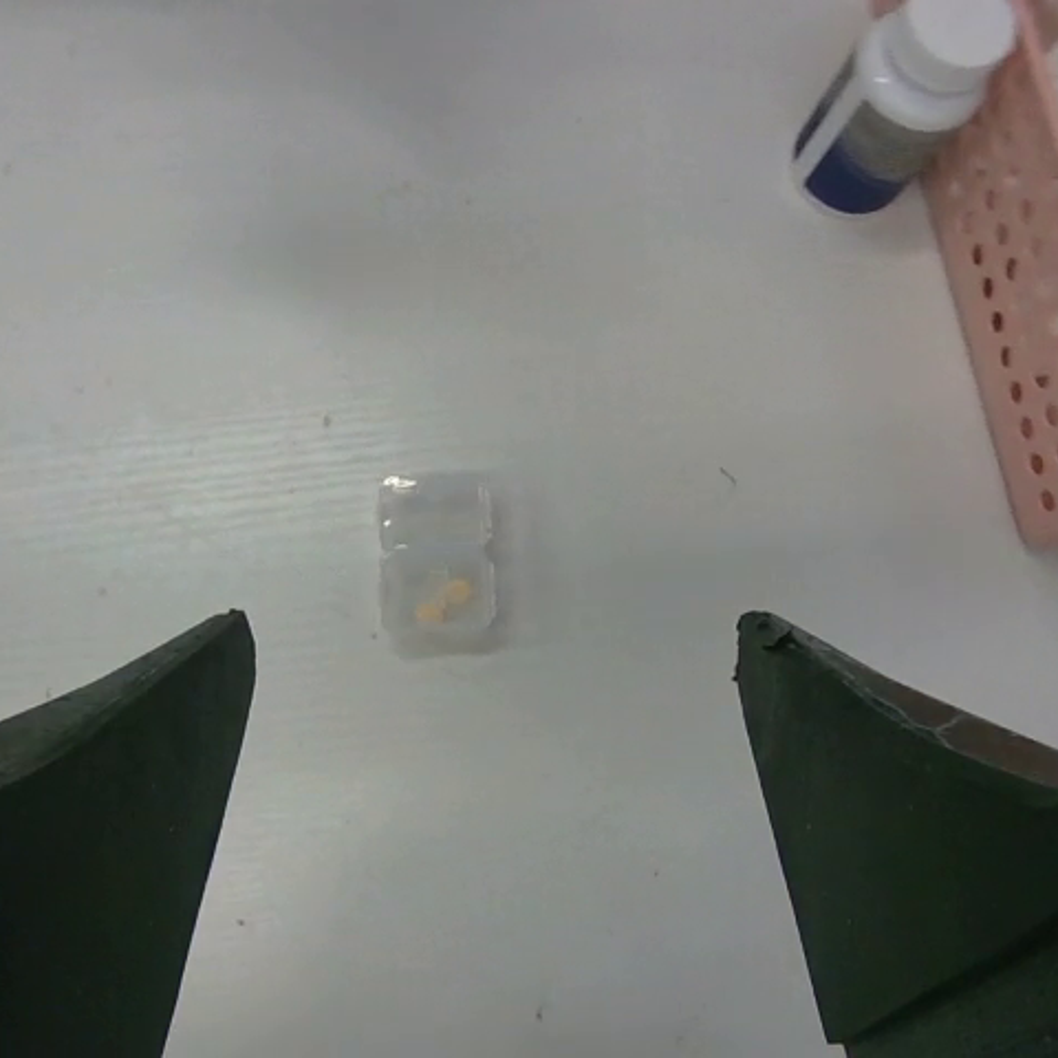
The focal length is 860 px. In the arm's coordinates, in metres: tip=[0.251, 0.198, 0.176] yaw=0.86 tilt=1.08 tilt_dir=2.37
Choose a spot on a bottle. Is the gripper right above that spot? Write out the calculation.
Bottle: at (913, 78)
Spot straight below the gripper: (441, 664)
Gap right in the picture ≈ 0.158 m
Gap up in the picture ≈ 0.199 m
Picture right, in the arm's axes = (cos(yaw), sin(yaw)) = (cos(0.86), sin(0.86)) = (0.652, 0.758)
Picture up, in the arm's axes = (-sin(yaw), cos(yaw)) = (-0.758, 0.652)
Move = gap right · picture right + gap up · picture up = 0.158 · (0.652, 0.758) + 0.199 · (-0.758, 0.652) = (-0.048, 0.250) m
New position = tip + move = (0.251, 0.198) + (-0.048, 0.250) = (0.203, 0.448) m
Length of the move = √((-0.048)² + 0.250²) = 0.255 m
Lined up (within 0.02 m)? 0.255 ≥ 0.02, so no
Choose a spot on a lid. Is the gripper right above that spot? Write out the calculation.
Lid: at (948, 45)
Spot straight below the gripper: (441, 664)
Gap right in the picture ≈ 0.163 m
Gap up in the picture ≈ 0.204 m
Picture right, in the arm's axes = (cos(yaw), sin(yaw)) = (cos(0.86), sin(0.86)) = (0.652, 0.758)
Picture up, in the arm's axes = (-sin(yaw), cos(yaw)) = (-0.758, 0.652)
Move = gap right · picture right + gap up · picture up = 0.163 · (0.652, 0.758) + 0.204 · (-0.758, 0.652) = (-0.048, 0.257) m
New position = tip + move = (0.251, 0.198) + (-0.048, 0.257) = (0.203, 0.455) m
Length of the move = √((-0.048)² + 0.257²) = 0.261 m
Lined up (within 0.02 m)? 0.261 ≥ 0.02, so no
